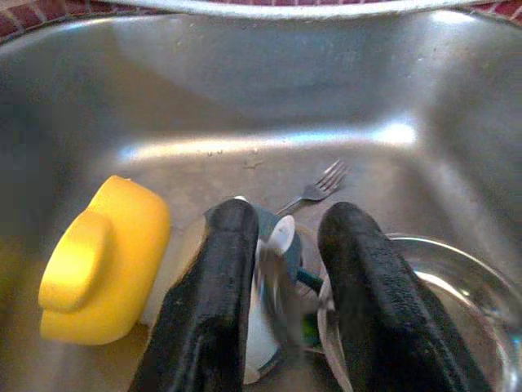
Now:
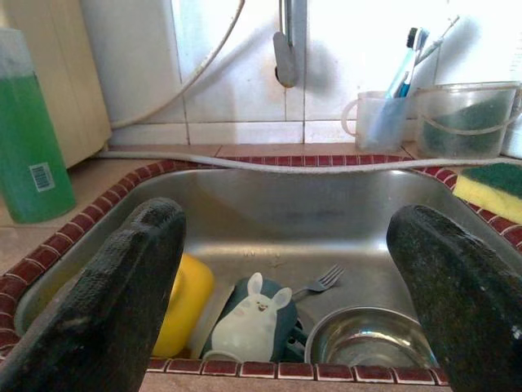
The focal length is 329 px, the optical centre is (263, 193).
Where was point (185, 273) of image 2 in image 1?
[112, 219]
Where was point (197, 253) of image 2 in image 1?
[138, 158]
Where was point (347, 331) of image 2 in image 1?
hidden
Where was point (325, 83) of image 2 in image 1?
out of view
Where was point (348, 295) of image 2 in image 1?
[356, 200]
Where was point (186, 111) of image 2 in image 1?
out of view
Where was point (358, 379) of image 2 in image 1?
out of view
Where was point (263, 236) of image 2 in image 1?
[232, 125]
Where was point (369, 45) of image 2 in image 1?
out of view
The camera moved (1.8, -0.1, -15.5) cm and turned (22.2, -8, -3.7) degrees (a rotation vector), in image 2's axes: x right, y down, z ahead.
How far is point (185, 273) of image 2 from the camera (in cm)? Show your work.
In image 1: (112, 219)
Lens distortion: small
With the camera's turn undone = (112, 219) rotated by (-22.2, 8, 3.7) degrees = (147, 344)
Disparity in y = 344 - 273 = 71 px
Pixels from centre = 344 - 193 = 151 px
Depth = (focal length × move down - pixels from centre × move ahead) / disparity = (329 × (-0.1) - 151 × (-15.5)) / 71 = (-32.9 - (-2340.5)) / 71 = 2307.6 / 71 = 32.5 cm
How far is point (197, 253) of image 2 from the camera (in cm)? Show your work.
In image 1: (138, 158)
Lens distortion: small
With the camera's turn undone = (138, 158) rotated by (-22.2, 8, 3.7) degrees = (184, 280)
Disparity in y = 280 - 253 = 27 px
Pixels from centre = 280 - 193 = 87 px
Depth = (focal length × move down - pixels from centre × move ahead) / disparity = (329 × (-0.1) - 87 × (-15.5)) / 27 = (-32.9 - (-1348.5)) / 27 = 1315.6 / 27 = 48.7 cm
